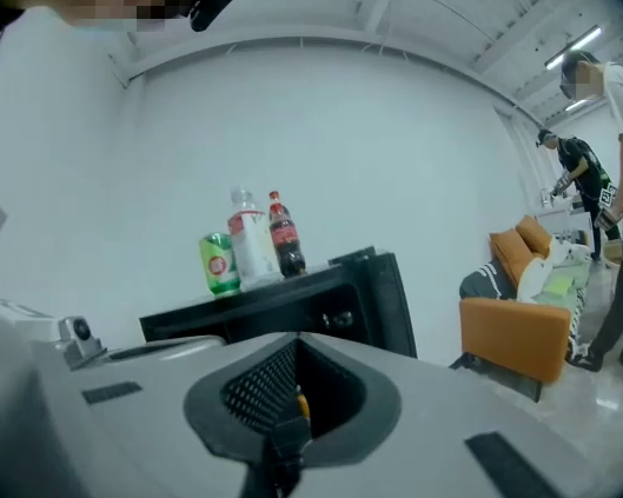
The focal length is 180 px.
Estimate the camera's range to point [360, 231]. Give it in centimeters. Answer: around 87.3 cm
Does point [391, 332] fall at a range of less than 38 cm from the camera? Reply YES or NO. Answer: YES
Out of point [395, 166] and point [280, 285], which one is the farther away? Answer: point [395, 166]
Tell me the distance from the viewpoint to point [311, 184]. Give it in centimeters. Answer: around 85.4 cm
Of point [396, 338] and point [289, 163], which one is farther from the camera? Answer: point [289, 163]
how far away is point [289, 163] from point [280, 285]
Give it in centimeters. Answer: around 77.1 cm
